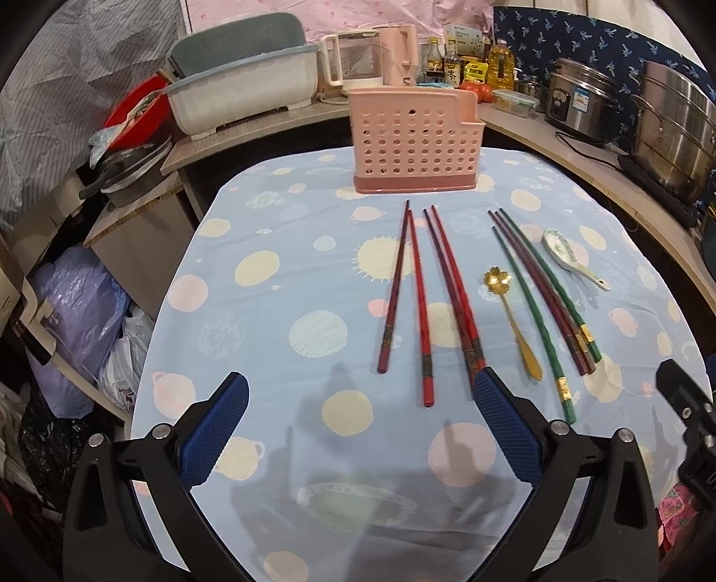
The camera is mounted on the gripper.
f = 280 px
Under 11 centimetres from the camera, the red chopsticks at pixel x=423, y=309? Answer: no
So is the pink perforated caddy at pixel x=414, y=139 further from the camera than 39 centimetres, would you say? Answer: no
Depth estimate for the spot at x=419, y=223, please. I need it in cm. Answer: Its depth is about 31.7 centimetres.
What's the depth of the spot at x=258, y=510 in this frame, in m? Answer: Close to 0.130 metres.
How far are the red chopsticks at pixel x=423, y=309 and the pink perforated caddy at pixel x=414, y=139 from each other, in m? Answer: About 0.227 metres.
